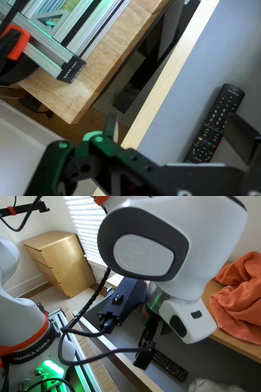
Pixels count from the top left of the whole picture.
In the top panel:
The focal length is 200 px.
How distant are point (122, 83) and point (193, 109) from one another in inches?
23.93

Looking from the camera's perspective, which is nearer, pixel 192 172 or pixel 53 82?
pixel 192 172

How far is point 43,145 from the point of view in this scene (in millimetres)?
887

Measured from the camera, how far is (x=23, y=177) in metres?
0.66

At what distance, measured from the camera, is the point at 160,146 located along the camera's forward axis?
0.47 m

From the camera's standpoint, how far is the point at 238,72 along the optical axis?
45.4 cm

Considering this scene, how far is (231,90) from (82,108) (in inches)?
12.71

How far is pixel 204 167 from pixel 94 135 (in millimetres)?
61

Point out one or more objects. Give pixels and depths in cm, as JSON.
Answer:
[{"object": "wooden table", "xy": [104, 57], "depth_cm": 28.1}]

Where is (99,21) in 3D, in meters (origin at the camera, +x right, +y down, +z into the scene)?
(-0.039, -0.098, 0.257)

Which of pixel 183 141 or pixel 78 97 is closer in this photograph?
pixel 78 97

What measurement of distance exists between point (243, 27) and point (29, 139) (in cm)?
89.8

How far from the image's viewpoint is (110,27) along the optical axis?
284 mm

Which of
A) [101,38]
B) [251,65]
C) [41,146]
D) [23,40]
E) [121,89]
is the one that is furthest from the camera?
[121,89]

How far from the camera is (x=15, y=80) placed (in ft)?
0.93

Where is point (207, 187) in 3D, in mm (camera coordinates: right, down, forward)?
(32, 37, 82)

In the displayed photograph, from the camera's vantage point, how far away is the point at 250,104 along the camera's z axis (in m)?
0.45

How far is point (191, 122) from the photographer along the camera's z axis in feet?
1.51
